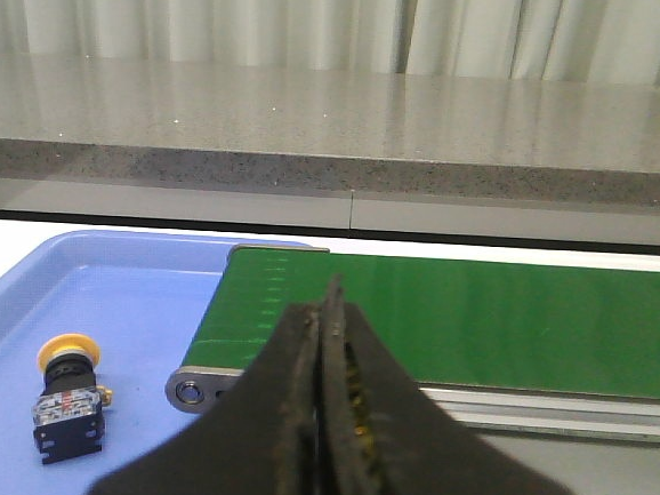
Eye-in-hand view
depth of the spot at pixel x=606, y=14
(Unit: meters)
1.111 meters from the camera.

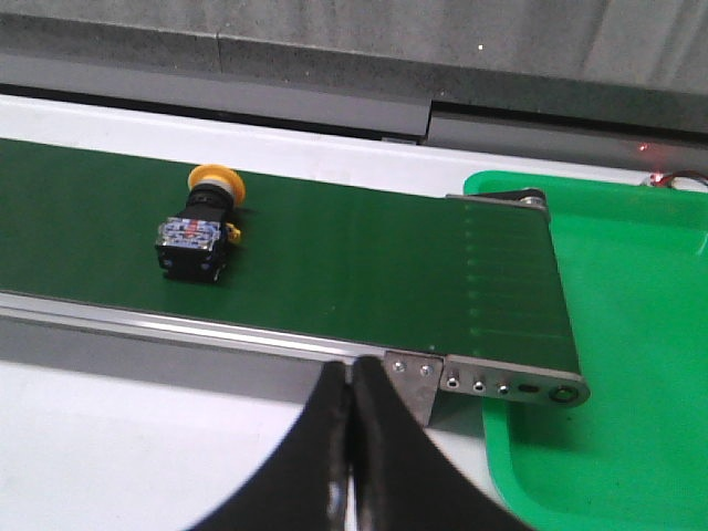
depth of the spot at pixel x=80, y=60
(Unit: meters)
0.586 meters from the camera.

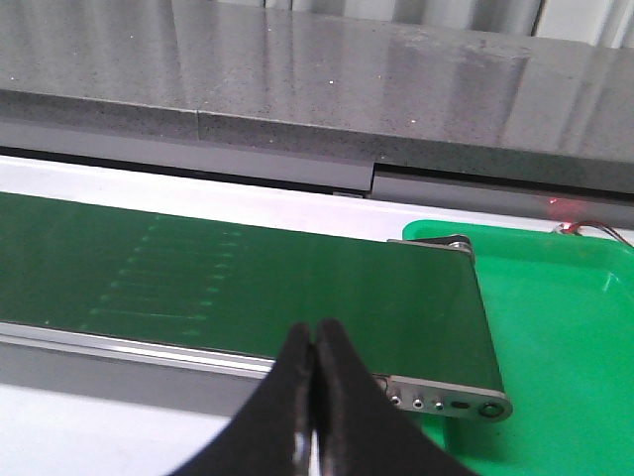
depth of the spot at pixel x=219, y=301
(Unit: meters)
0.368 meters from the camera.

